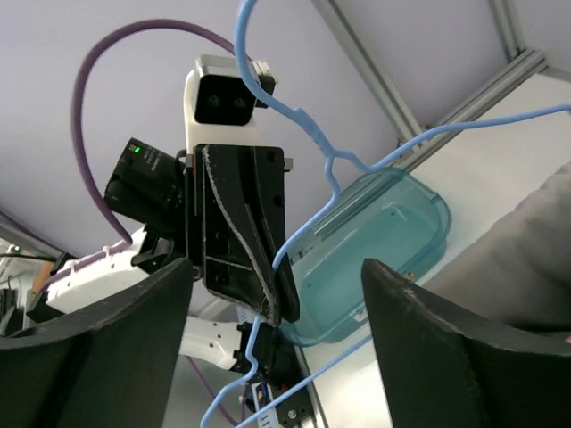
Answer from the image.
Based on this photo, what's the distance between the point at x=105, y=250 and the point at x=268, y=62, in cm? Roughly is fine.

43 cm

ok so the point at x=240, y=151 and the point at x=268, y=62, which one is further away from the camera in this shot

The point at x=268, y=62

Given 25 cm, is the point at x=85, y=258 nearer the camera than that? (Y/N)

N

When you look at this picture and think about how far things are from the camera, which would you say is nearer, the point at x=187, y=286 or the point at x=173, y=187?

The point at x=187, y=286

